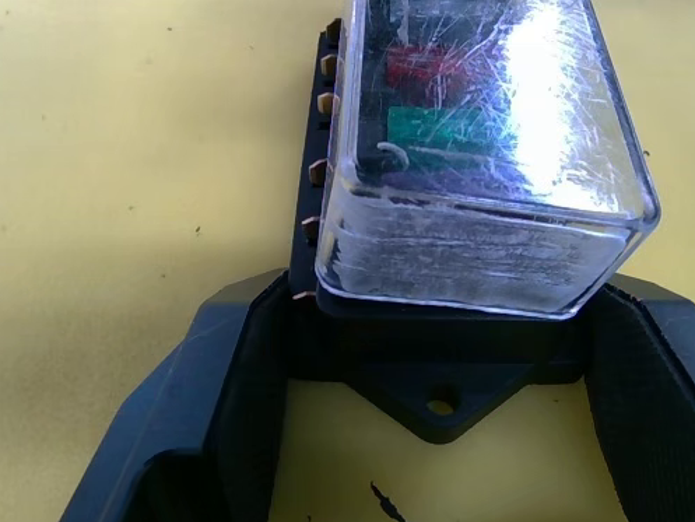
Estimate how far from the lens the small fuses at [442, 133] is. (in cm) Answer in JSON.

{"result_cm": 7.1}

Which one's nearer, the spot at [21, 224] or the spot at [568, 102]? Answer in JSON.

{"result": "spot at [568, 102]"}

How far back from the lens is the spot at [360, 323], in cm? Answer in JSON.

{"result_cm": 7.8}

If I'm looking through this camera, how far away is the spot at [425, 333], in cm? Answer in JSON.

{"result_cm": 8.0}

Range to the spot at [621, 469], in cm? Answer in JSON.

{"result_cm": 7.5}

